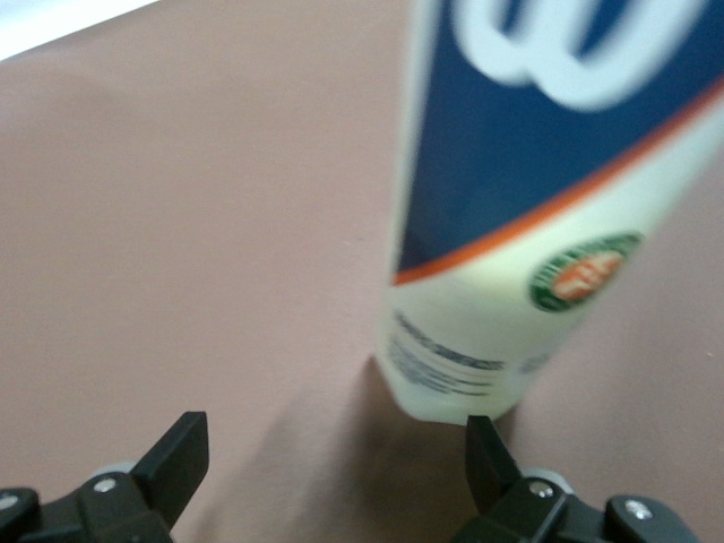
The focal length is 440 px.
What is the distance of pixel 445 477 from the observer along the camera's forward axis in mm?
185

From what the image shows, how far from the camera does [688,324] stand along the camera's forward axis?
0.240m

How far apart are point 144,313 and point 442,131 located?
0.190m

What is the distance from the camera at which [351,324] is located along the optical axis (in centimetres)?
23.0

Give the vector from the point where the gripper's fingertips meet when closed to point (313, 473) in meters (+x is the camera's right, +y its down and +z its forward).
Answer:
(-0.011, 0.021, 0.020)

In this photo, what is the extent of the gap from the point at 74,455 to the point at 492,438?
172 mm

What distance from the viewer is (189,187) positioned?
0.290 meters

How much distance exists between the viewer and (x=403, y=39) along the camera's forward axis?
17.31 inches

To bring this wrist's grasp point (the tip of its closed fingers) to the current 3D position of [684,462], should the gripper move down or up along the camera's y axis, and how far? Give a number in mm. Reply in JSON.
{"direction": "down", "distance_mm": 20}

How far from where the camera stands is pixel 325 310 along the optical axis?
0.235 meters

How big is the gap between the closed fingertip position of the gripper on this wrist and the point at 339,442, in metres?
0.030

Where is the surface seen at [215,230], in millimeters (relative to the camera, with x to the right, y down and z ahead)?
(-92, -28, 267)

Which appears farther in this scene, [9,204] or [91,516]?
[9,204]

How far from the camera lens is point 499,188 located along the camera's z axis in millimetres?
102

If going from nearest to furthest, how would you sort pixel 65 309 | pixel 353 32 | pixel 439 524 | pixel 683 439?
pixel 439 524 → pixel 683 439 → pixel 65 309 → pixel 353 32

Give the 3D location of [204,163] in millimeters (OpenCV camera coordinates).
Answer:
(-113, -79, 306)

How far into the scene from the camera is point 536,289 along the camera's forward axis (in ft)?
0.383

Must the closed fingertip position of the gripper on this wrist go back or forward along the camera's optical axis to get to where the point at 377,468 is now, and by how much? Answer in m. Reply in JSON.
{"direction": "forward", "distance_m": 0.022}

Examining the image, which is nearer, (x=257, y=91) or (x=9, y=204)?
(x=9, y=204)

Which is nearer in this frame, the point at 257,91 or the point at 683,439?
the point at 683,439

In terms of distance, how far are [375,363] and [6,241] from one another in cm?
22.6

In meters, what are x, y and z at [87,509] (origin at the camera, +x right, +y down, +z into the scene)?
(-0.061, 0.051, 0.096)

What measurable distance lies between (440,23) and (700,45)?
0.047 metres

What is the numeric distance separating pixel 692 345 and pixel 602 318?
0.154ft

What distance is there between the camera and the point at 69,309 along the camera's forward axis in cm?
22.8

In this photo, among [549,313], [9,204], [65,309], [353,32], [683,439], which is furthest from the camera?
[353,32]

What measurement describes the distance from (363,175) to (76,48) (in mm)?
313
